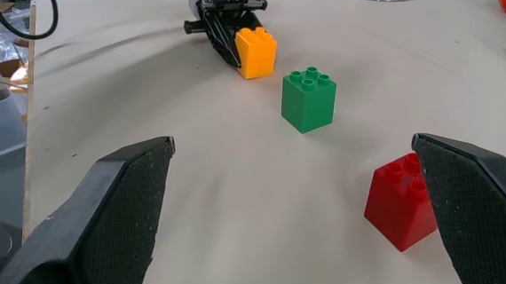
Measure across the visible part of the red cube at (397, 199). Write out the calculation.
True size ≈ 5.1 cm
Edges: (381, 167), (418, 241)
Size in the image = √((418 − 381)² + (241 − 167)²) = 83 px
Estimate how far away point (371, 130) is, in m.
0.312
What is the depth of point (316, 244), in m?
0.214
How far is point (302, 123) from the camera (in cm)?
30.2
